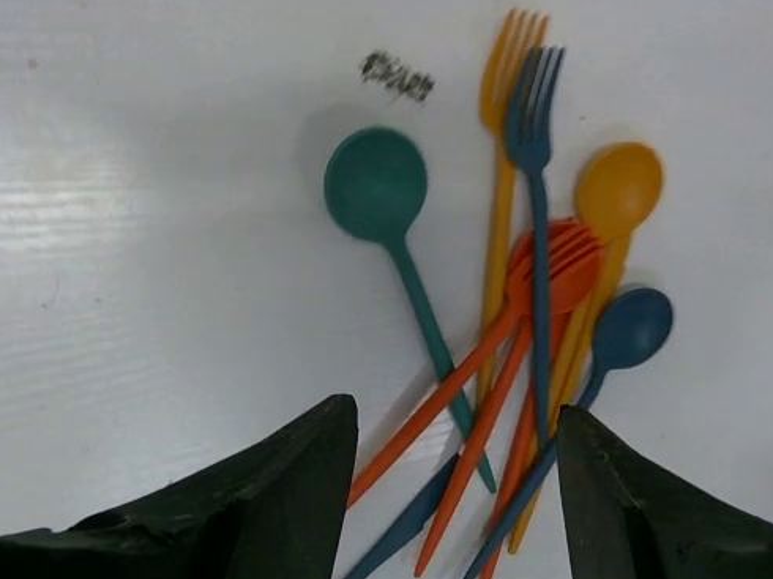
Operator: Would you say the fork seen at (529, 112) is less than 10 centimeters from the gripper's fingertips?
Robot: no
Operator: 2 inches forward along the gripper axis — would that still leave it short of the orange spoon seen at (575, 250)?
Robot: yes
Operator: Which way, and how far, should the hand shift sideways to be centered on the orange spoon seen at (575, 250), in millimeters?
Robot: 48 millimeters right
